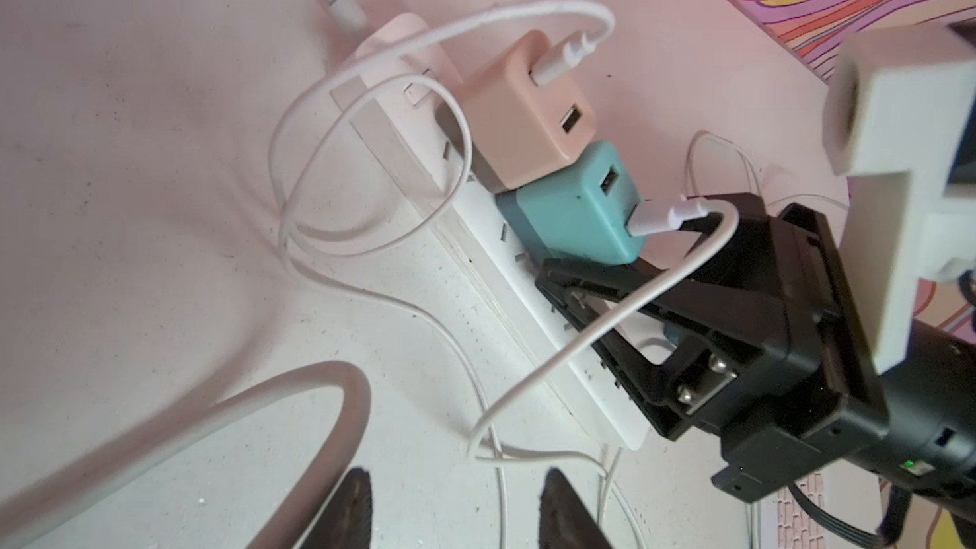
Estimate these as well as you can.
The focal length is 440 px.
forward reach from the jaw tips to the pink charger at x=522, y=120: 8.8 centimetres
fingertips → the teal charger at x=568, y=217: 10.3 centimetres
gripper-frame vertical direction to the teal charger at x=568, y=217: up
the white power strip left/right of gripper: right
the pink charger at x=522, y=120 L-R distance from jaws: right by 2.4 centimetres
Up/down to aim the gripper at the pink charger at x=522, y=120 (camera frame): up
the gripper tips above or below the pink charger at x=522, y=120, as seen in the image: below
